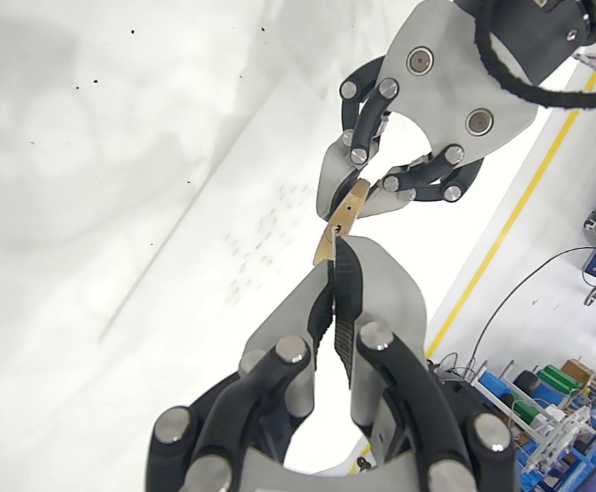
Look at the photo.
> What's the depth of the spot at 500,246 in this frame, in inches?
Roughly 80.5 inches from the viewpoint.
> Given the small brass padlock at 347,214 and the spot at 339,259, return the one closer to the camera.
Pretty sure it's the spot at 339,259.
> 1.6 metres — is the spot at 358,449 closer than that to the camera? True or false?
false
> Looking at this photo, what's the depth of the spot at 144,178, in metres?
That's 0.264 metres.
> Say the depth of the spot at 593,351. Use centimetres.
It's roughly 508.5 centimetres from the lens.
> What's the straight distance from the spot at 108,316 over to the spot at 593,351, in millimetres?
My estimate is 7353 millimetres.
